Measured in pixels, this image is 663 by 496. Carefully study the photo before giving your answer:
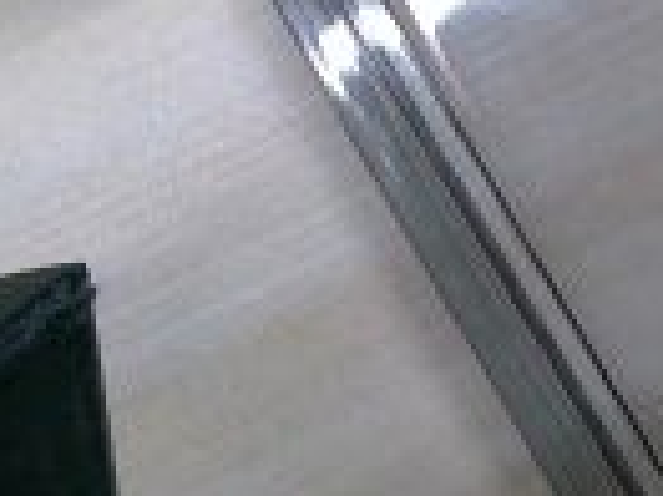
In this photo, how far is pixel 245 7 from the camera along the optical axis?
6.00 inches

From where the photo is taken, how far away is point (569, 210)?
0.141m

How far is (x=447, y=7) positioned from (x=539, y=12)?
0.040ft

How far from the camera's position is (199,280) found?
0.473ft

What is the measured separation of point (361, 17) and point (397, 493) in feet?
0.205

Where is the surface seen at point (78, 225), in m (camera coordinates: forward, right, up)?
(0.148, -0.031, 0.003)

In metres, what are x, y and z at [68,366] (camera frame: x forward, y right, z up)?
(0.085, -0.019, -0.009)

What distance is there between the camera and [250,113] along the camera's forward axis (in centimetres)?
14.9

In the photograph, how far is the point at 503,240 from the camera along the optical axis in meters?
0.140

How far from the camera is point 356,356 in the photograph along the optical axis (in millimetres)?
139

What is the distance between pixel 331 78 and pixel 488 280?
0.034 metres

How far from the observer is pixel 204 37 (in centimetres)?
15.2

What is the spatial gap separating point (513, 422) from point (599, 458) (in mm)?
12

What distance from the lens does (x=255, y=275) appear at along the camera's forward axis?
0.144m

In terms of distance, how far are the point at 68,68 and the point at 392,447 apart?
6.5cm

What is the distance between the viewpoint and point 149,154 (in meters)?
0.149

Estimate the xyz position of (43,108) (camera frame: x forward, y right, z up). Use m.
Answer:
(0.152, -0.035, 0.017)

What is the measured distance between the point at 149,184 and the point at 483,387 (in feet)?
0.163
